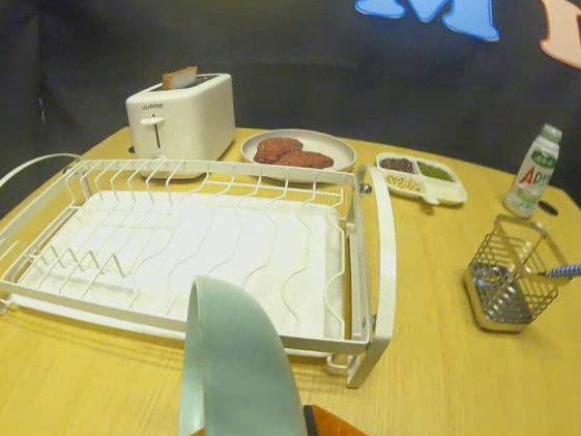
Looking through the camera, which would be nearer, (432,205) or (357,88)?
(432,205)

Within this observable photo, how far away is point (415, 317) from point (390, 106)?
0.641 meters

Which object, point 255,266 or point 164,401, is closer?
point 164,401

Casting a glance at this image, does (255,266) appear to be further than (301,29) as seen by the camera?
No

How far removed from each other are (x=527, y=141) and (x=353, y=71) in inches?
19.59

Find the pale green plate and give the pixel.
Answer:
[243,412]

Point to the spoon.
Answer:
(580,268)

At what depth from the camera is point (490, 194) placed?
1.897ft

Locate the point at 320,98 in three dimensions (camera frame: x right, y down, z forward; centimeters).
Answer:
(7.2, -33.6, 77.9)

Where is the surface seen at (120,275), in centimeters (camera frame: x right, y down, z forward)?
(-18.6, 6.6, 33.3)

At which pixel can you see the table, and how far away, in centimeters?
[501, 389], 22.0 centimeters

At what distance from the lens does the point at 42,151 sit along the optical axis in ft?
2.757

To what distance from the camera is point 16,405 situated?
173 millimetres

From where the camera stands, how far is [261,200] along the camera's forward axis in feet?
1.582

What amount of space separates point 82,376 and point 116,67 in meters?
0.872

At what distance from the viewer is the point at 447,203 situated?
0.512 metres

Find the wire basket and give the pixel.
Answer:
(505, 281)

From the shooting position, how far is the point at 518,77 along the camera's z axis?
0.646 m

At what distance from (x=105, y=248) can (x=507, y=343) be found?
475 mm

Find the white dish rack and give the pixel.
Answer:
(192,245)

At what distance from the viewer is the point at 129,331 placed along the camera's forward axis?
0.873ft

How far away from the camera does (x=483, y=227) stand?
1.535 feet
